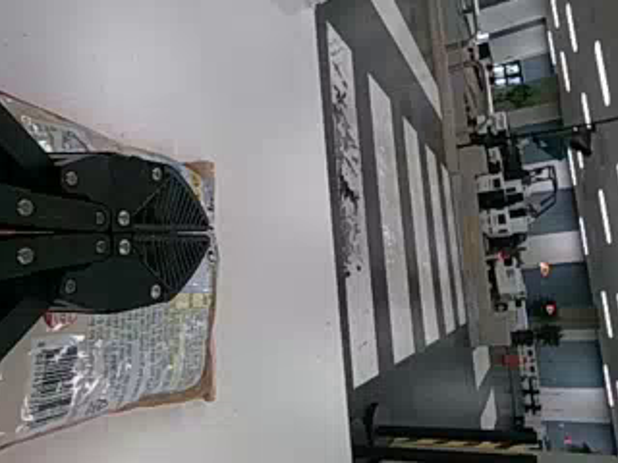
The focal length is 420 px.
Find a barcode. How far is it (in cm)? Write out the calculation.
Position in the image: (55, 361)
Opposite edges: (47, 423), (57, 348)
Span in the image = sqrt((57 - 47)^2 + (423 - 348)^2) = 76 px
Actual span: about 3.0 cm
Distance from the camera = focal length * actual span / span in the image = 420 * 3.0 / 76 = 16.6 cm
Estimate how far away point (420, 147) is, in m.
4.728
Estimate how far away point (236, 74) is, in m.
0.410
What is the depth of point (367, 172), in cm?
300.5
